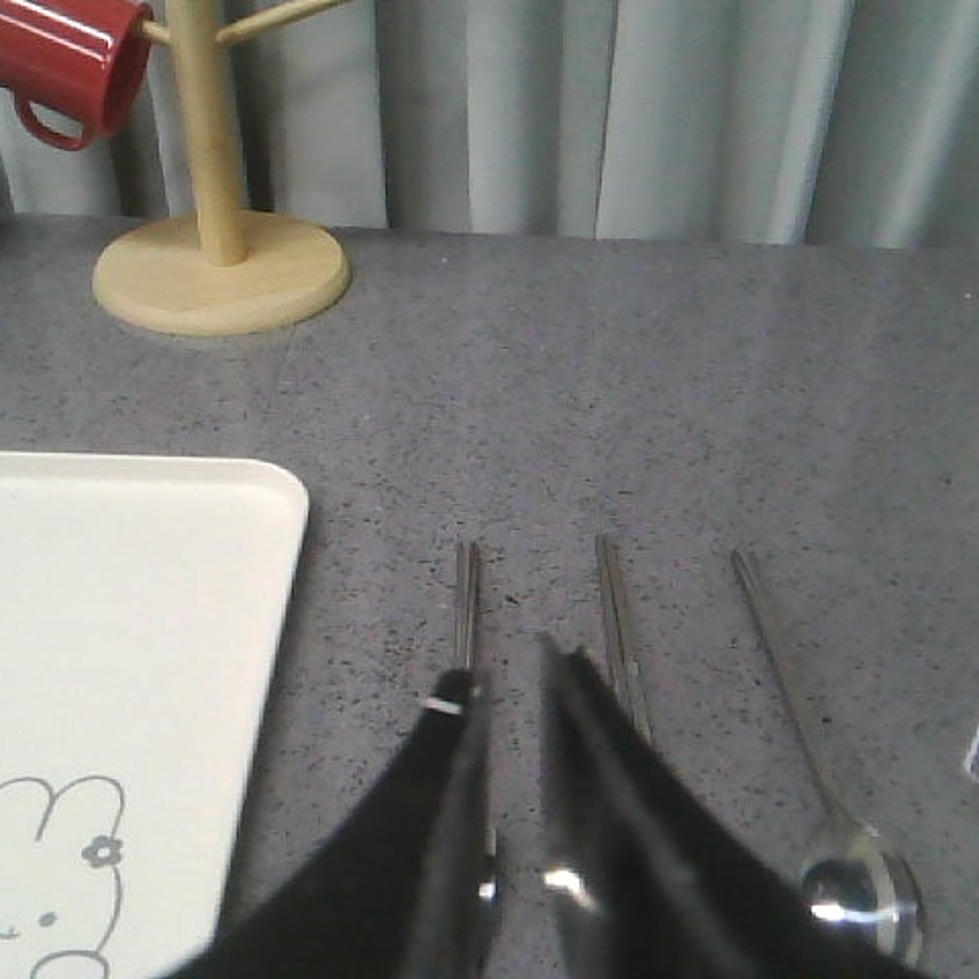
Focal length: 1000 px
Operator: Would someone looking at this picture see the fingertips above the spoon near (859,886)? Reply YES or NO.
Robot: YES
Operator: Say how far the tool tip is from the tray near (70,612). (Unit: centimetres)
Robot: 31.9cm
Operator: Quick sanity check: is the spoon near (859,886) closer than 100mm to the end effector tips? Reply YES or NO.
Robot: NO
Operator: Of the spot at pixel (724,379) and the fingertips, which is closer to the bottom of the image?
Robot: the fingertips
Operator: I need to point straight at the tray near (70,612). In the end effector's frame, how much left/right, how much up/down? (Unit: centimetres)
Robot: 17.0cm left; 11.7cm down
